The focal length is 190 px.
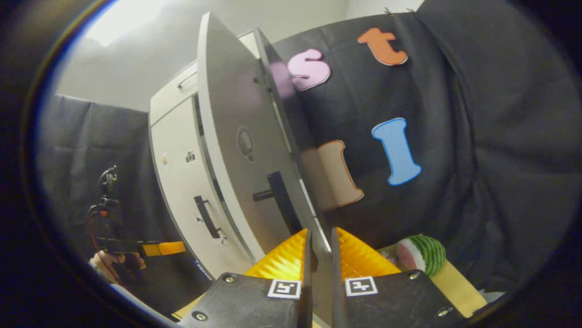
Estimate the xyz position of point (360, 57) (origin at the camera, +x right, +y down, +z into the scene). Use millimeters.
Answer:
(247, -460, 543)

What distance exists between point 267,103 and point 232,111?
152mm

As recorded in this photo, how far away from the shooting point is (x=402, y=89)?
502 mm

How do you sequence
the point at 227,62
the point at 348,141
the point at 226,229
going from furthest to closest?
the point at 348,141 → the point at 226,229 → the point at 227,62

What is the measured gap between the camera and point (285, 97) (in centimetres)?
37.5

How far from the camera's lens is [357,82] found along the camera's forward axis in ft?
1.842

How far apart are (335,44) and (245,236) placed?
78.0 cm

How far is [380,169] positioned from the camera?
1.870 feet

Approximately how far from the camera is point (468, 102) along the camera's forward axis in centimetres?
38.3

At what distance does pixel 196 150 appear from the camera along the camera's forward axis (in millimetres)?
413

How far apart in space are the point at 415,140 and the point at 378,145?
0.465 feet

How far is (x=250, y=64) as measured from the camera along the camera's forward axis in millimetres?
287

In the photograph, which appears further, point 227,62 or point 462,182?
point 462,182

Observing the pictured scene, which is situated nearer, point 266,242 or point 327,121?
point 266,242

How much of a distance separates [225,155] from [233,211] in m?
0.051

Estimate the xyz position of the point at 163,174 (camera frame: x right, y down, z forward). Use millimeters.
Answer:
(-397, 42, 462)

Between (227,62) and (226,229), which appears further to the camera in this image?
(226,229)

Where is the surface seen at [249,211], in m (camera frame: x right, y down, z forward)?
(-0.036, 0.045, 0.145)

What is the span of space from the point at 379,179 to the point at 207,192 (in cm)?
53.8

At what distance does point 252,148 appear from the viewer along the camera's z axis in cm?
19.7

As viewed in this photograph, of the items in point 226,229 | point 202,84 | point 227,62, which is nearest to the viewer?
point 202,84

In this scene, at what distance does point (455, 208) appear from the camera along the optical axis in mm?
481

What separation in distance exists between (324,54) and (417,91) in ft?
1.297
